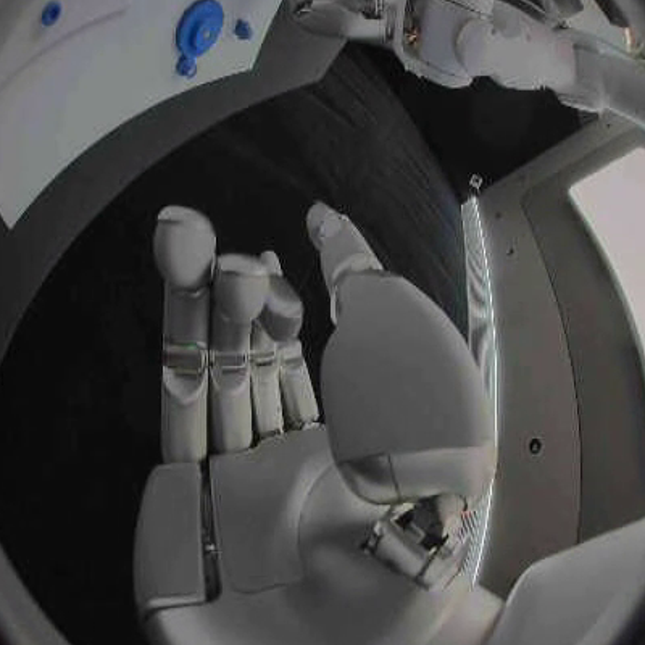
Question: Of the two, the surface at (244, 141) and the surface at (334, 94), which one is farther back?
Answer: The surface at (334, 94).

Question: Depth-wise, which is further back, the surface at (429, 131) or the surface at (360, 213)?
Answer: The surface at (429, 131).

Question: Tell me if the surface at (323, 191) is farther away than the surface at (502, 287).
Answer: No.

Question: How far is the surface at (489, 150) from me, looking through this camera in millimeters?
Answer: About 1804 mm.

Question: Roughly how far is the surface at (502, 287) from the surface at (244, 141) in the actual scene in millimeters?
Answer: About 2070 mm.

